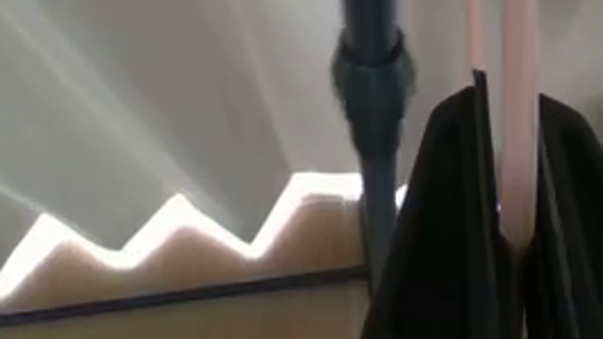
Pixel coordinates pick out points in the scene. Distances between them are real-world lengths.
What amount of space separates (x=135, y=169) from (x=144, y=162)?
0.015 metres

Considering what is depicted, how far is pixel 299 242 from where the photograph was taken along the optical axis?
39.31 inches

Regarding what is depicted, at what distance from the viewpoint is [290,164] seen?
975 millimetres

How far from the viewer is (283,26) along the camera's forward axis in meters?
0.605

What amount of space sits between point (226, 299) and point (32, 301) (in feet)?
0.773

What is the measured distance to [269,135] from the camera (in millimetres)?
851

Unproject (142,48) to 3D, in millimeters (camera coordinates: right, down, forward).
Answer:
(-119, -94, 607)

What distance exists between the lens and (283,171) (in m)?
0.982

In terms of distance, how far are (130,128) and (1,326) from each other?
1.329 feet

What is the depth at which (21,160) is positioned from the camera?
0.700 metres

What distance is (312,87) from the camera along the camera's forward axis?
735 millimetres

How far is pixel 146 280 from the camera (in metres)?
1.003

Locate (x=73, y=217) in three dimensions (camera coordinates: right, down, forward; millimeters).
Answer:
(-237, 50, 861)

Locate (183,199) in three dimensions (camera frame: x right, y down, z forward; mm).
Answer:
(-149, 38, 1029)

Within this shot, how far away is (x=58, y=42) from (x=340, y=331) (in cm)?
53.5

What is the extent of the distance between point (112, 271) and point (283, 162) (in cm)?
25.9

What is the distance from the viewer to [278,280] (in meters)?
0.982

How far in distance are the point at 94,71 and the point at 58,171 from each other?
161 mm
